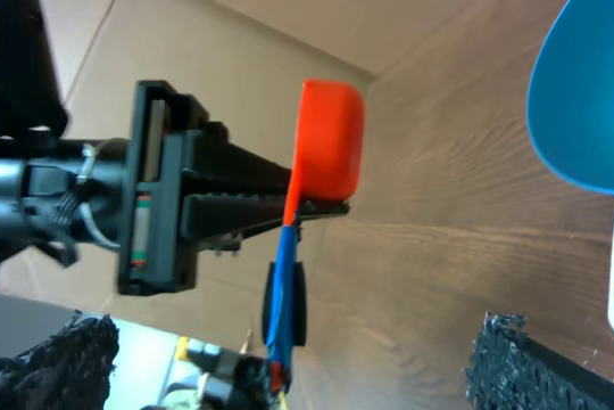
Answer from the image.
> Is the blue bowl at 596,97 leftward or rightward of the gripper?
right
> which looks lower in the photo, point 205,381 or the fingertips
point 205,381
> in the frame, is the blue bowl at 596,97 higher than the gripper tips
yes
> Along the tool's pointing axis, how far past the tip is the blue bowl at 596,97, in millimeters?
178
